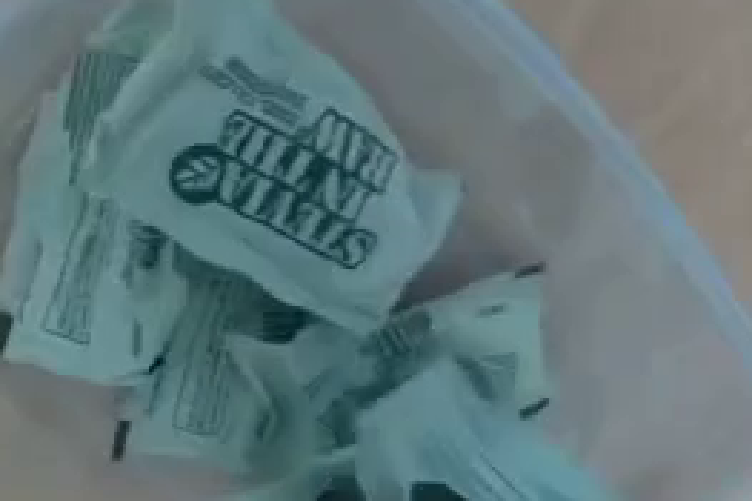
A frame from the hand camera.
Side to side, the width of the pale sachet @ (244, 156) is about 30mm.
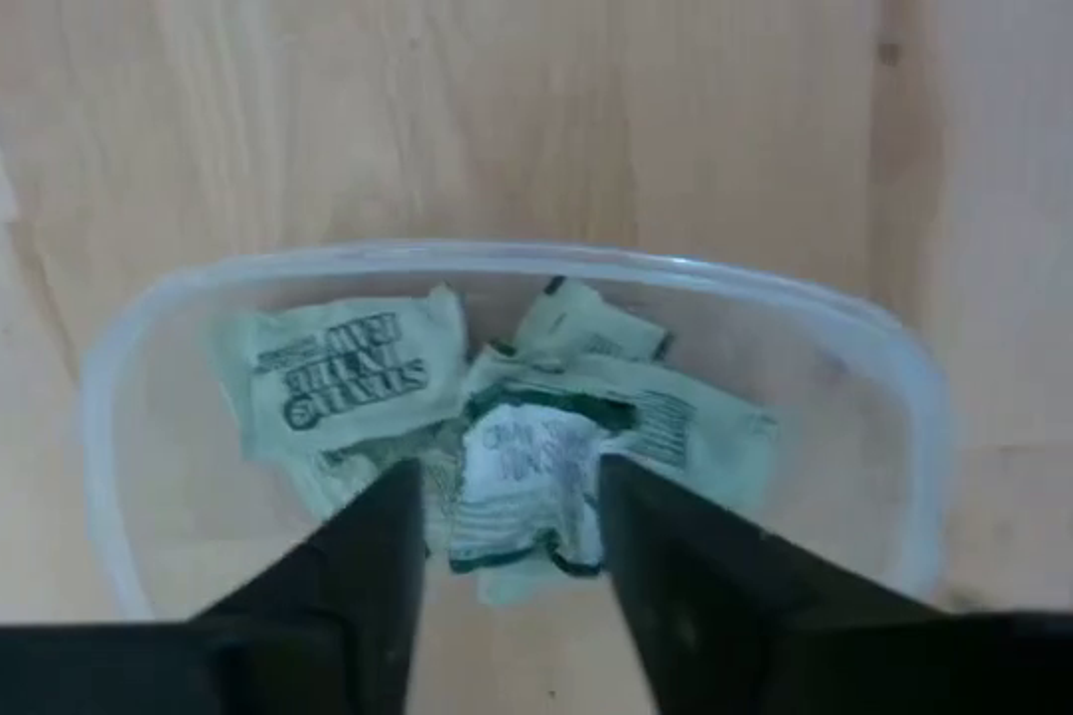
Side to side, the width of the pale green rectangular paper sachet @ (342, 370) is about 29mm.
